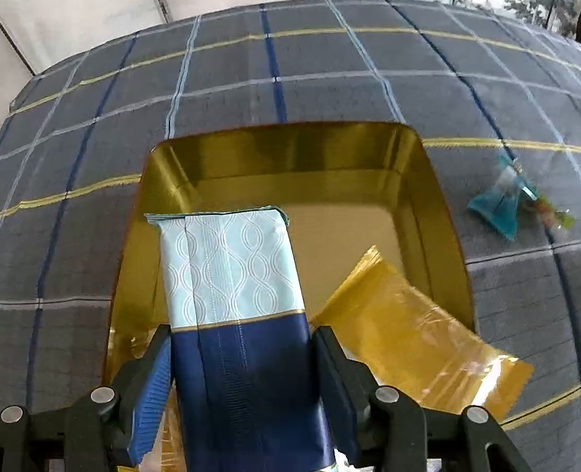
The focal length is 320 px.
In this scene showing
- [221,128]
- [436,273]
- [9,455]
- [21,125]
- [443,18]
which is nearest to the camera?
[9,455]

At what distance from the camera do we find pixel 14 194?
0.260m

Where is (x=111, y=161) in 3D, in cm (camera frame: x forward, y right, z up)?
(26.2, -16.4, 7.2)

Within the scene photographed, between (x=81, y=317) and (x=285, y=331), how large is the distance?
169 mm

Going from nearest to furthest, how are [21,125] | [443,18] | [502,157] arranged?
[502,157], [21,125], [443,18]

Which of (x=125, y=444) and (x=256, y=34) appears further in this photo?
(x=256, y=34)

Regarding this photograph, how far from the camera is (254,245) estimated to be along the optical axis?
0.390ft

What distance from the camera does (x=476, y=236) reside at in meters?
0.204

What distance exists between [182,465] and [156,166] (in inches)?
7.07

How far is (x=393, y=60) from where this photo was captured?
31.2cm

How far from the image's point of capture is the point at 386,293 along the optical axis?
0.446 feet

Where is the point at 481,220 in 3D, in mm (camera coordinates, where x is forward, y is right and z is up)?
(210, 143, 13)

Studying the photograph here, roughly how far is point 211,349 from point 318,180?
159 millimetres

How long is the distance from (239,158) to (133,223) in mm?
86

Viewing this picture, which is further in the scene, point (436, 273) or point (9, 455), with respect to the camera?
point (436, 273)

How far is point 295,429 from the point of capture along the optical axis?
0.303 ft

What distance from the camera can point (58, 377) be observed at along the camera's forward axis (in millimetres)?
167

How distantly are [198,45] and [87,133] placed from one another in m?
0.185

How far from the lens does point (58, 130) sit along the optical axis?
0.303 metres

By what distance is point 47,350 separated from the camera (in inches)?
6.95

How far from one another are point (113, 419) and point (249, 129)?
17.5cm

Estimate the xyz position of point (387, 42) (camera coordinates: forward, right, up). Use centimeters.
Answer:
(33.5, 12.8, 23.8)
